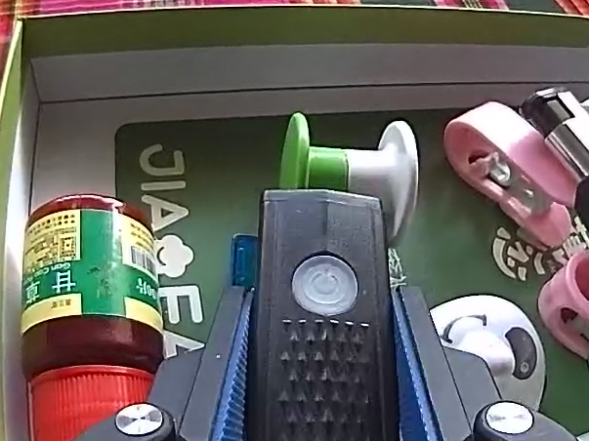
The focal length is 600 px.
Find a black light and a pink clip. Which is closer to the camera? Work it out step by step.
Black light: pixel (324, 336), depth ≈ 10.7 cm
Pink clip: pixel (500, 160), depth ≈ 17.9 cm
Comparison: 10.7 < 17.9
Answer: black light
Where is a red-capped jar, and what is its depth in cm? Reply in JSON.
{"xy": [90, 297], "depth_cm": 11.1}
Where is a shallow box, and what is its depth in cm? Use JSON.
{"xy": [339, 43], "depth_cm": 18.9}
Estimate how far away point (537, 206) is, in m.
0.173
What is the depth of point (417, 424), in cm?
8.3
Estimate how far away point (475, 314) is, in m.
0.134
